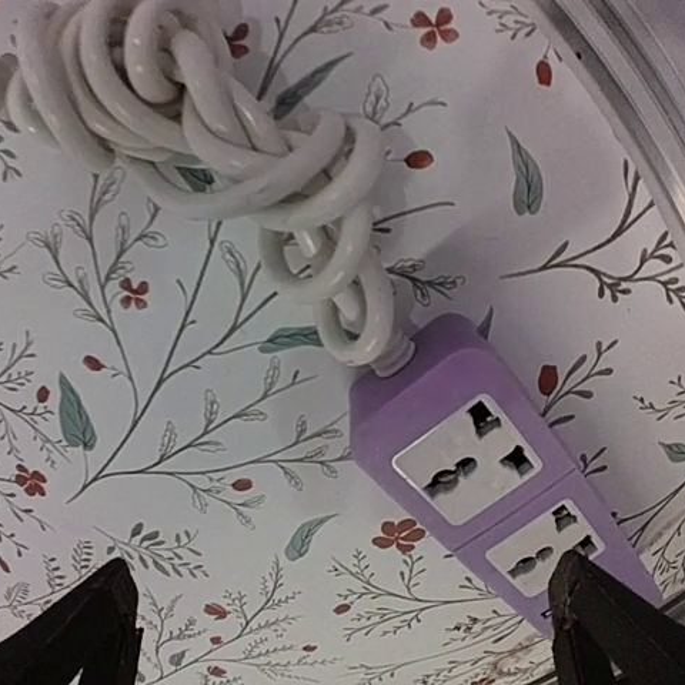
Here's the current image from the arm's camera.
Distance from the jaw tips to the purple power strip at pixel x=511, y=541 along the approach axis?
1. 58 millimeters 2. 17 millimeters 3. 39 millimeters 4. 25 millimeters
=> 3. 39 millimeters
